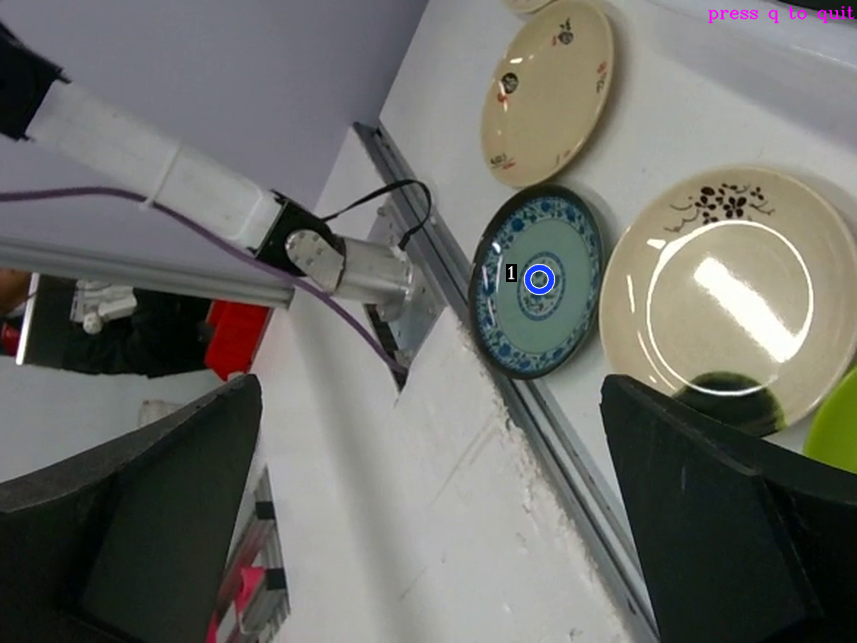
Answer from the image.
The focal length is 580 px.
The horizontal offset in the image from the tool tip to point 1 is 8.3 centimetres right.
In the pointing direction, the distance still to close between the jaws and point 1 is 22.3 centimetres.
